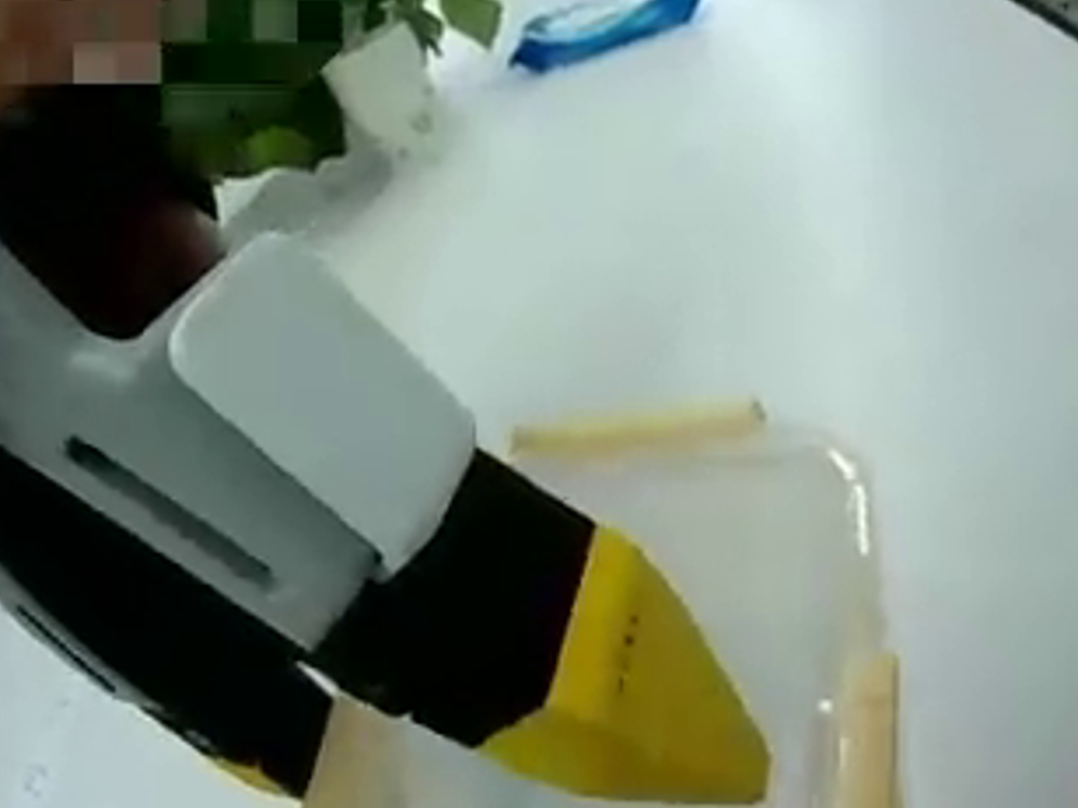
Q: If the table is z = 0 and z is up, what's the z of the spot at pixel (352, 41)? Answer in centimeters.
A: approximately 11.6 cm
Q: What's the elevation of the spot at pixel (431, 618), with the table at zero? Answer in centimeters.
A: approximately 13.0 cm
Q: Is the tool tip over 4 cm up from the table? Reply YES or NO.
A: YES
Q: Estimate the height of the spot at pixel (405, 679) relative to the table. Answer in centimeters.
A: approximately 12.5 cm
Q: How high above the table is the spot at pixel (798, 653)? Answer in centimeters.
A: approximately 0.0 cm
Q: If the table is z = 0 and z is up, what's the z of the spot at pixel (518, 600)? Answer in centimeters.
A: approximately 12.5 cm
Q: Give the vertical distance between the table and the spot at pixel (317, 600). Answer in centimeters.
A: approximately 14.1 cm
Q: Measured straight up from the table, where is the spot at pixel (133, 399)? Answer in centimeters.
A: approximately 16.8 cm
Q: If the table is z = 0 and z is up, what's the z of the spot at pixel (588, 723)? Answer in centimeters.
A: approximately 11.4 cm
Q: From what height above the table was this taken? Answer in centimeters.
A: approximately 19.0 cm
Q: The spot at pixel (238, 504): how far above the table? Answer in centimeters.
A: approximately 15.3 cm
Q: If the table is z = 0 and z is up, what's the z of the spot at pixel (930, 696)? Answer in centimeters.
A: approximately 0.0 cm
